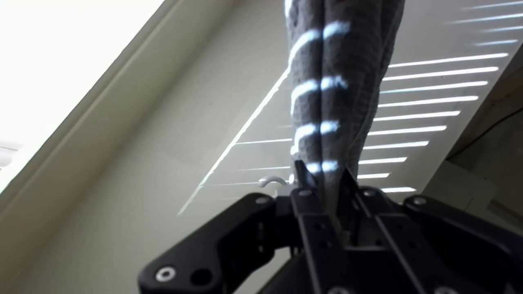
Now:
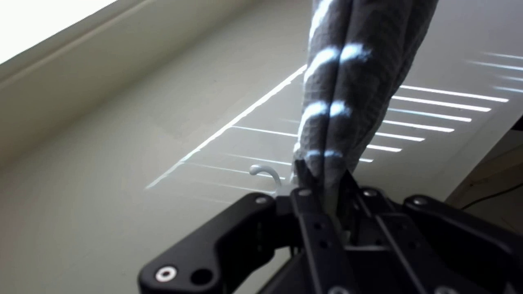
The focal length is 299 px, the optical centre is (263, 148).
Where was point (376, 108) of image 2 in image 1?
moved
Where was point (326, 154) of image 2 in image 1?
moved
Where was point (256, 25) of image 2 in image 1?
[235, 38]
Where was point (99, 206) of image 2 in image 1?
[144, 237]
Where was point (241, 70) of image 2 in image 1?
[231, 87]
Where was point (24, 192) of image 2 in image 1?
[84, 238]
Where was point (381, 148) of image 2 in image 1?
[373, 134]
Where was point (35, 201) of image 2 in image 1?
[95, 244]
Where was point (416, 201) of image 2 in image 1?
on the gripper
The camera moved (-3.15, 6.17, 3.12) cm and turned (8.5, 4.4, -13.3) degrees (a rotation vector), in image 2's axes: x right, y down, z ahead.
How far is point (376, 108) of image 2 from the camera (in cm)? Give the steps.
Same point in image 1: it moved, so can't triangulate
Depth by eye ≈ 13.8 cm
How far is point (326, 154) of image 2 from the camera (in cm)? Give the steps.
Same point in image 1: it moved, so can't triangulate
Depth by eye ≈ 14.4 cm
